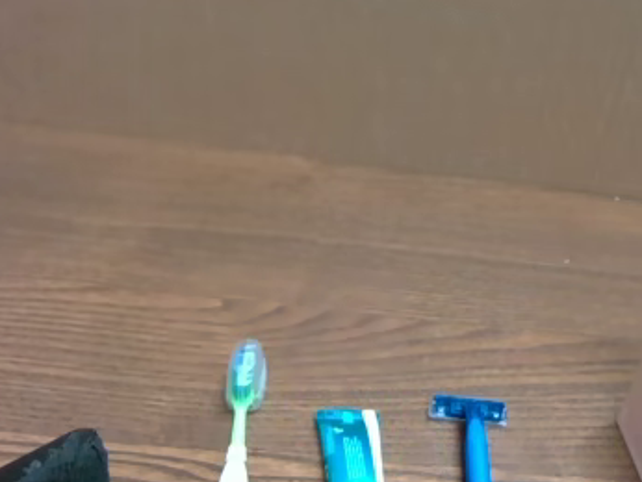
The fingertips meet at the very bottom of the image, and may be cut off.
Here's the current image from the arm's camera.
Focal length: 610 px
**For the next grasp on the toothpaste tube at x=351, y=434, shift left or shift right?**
Easy: left.

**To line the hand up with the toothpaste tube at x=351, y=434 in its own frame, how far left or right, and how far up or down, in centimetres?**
It's 2.8 centimetres left and 14.3 centimetres down in the gripper's frame.

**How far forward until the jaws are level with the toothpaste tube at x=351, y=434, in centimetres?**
Roughly 15.7 centimetres.

